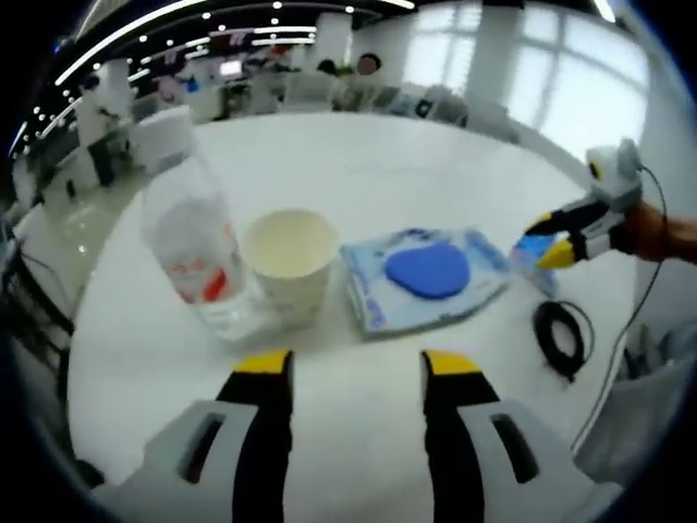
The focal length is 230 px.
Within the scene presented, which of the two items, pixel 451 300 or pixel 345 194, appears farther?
pixel 345 194

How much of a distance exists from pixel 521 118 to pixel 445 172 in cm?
240.1

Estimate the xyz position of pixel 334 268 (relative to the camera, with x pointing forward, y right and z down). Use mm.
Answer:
(248, -23, 12)

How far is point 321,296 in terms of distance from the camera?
17.9 centimetres

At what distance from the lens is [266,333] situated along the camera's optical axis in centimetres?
18.4

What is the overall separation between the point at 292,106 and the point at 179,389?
238.3 centimetres

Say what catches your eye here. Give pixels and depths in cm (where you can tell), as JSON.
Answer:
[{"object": "round white tabletop", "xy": [436, 163], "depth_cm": 52.8}, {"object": "blue-and-white packet", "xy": [425, 278], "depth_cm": 23.8}, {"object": "clear plastic bottle", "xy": [196, 245]}, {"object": "paper cup", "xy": [290, 262], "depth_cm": 14.6}, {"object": "black cable coil", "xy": [561, 332]}]

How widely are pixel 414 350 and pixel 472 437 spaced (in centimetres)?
15.1

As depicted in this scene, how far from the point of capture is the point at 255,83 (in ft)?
6.463

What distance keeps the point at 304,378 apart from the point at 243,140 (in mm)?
612

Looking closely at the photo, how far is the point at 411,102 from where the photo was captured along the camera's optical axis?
2301 mm

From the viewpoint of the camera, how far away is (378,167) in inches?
17.85

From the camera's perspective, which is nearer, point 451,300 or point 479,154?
point 451,300

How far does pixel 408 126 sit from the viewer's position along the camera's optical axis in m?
0.813

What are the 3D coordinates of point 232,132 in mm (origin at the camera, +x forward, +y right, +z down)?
(579, -391, -395)

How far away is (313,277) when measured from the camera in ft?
0.480

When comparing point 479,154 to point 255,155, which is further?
point 479,154

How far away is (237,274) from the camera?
132 mm
